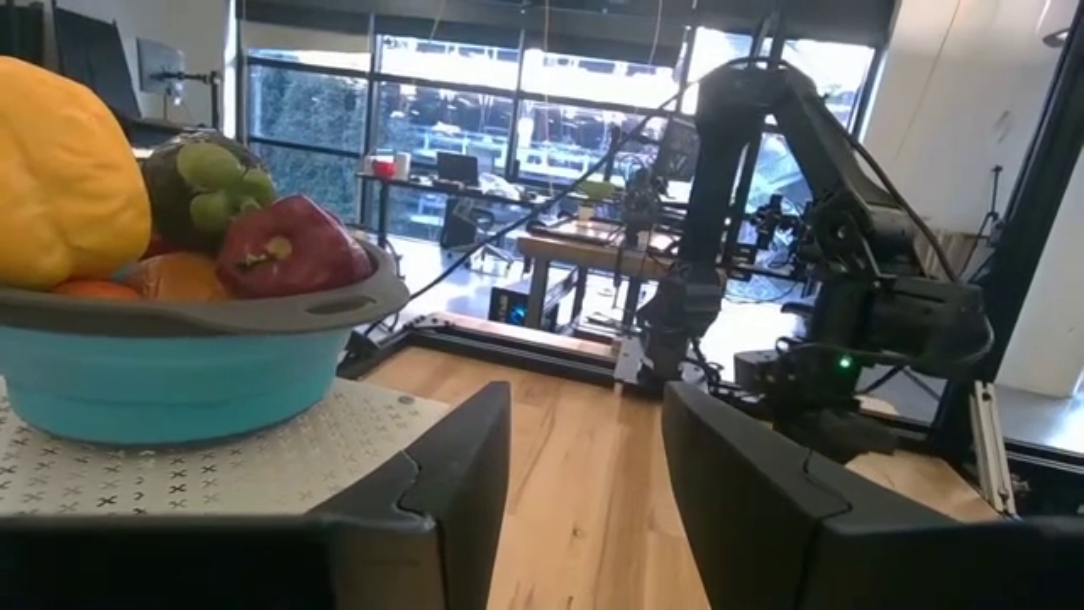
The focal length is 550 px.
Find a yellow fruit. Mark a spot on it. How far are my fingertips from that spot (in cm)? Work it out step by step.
Where the fingertips would meet: at (596, 406), depth ≈ 11.0 cm
Yellow fruit: at (73, 192), depth ≈ 20.4 cm
Forward = object depth − fingertip depth = 20.4 − 11.0 = 9.4 cm
Right of the fingertips ≈ -18.8 cm
Down from the fingertips ≈ -6.4 cm
Distance = √(forward² + right² + down²) = √(9.4² + (-18.8)² + (-6.4)²) = 22.0 cm
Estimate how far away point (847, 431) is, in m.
0.45
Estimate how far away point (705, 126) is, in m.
0.64
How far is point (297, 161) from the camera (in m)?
4.69
